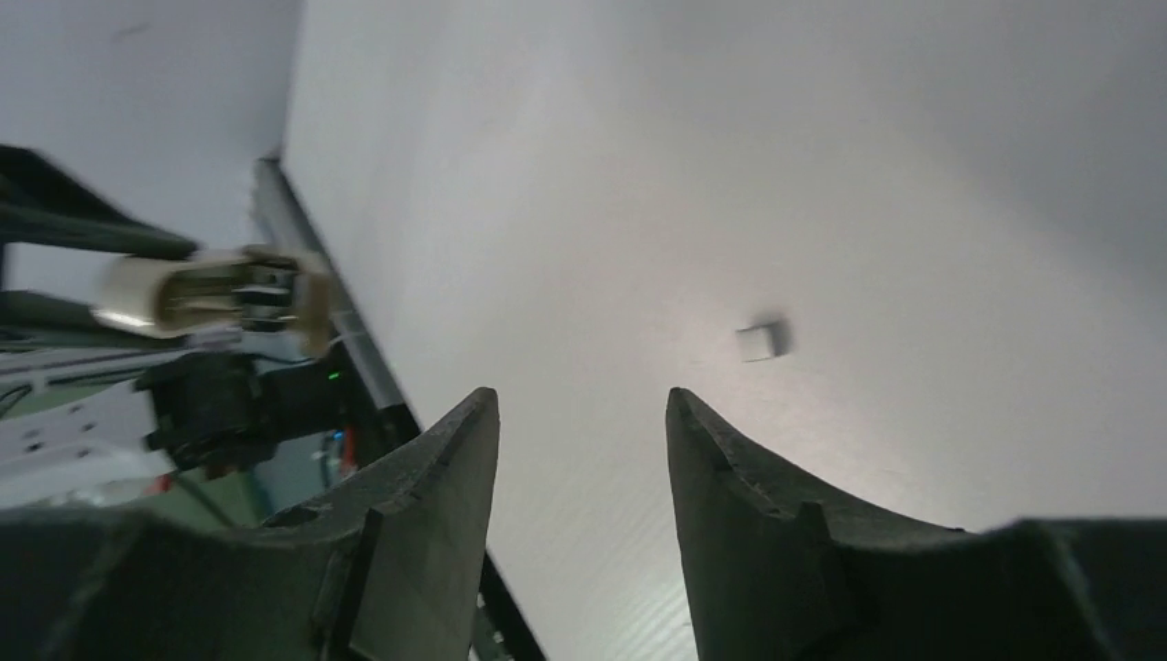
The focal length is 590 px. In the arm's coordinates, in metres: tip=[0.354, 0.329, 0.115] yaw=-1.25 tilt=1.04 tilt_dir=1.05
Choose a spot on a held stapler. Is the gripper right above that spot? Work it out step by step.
Held stapler: pixel (220, 292)
Spot straight below the gripper: (794, 340)
Offset right in the picture ≈ -0.098 m
Offset up in the picture ≈ 0.023 m
Picture right, in the arm's axes = (cos(yaw), sin(yaw)) = (cos(-1.25), sin(-1.25)) = (0.315, -0.949)
Picture up, in the arm's axes = (-sin(yaw), cos(yaw)) = (0.949, 0.315)
Move = offset right × picture right + offset up × picture up = -0.098 × (0.315, -0.949) + 0.023 × (0.949, 0.315) = (-0.009, 0.100) m
Target = tip + move = (0.354, 0.329) + (-0.009, 0.100) = (0.345, 0.429) m
Distance to move = √((-0.009)² + 0.100²) = 0.100 m
Lined up (within 0.02 m)? 0.100 ≥ 0.02, so no
